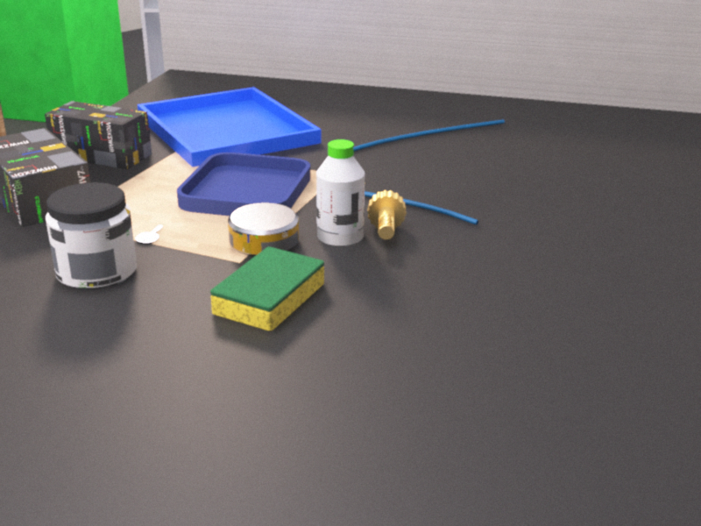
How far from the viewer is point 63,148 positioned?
1142 millimetres

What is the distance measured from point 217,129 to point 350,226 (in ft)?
1.499

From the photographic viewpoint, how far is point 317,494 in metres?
0.674

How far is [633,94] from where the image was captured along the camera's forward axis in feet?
5.011

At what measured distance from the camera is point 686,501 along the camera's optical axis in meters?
0.671

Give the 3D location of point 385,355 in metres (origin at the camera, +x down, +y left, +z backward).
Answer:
(0.090, -0.035, -0.843)

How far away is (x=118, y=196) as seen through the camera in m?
0.939

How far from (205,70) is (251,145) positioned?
0.477 m

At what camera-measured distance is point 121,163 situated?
125.6 centimetres

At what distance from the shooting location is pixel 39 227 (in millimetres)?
1086

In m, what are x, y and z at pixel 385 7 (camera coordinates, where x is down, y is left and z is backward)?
(-0.463, -0.063, -1.565)

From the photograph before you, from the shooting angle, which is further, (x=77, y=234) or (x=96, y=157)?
(x=96, y=157)

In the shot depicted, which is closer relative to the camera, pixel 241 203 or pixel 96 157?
pixel 241 203

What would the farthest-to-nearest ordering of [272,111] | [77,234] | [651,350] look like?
[272,111]
[77,234]
[651,350]

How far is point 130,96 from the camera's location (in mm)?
1563

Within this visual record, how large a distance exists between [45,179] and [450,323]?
54.4 cm

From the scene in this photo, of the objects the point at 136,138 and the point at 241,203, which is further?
the point at 136,138

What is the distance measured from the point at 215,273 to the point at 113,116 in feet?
1.324

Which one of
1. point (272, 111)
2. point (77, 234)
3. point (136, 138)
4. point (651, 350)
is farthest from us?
point (272, 111)

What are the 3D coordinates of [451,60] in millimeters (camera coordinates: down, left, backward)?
(-370, -185, -1579)

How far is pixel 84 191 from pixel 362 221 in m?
0.326

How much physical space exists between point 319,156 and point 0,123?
1362 millimetres

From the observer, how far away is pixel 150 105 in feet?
4.769
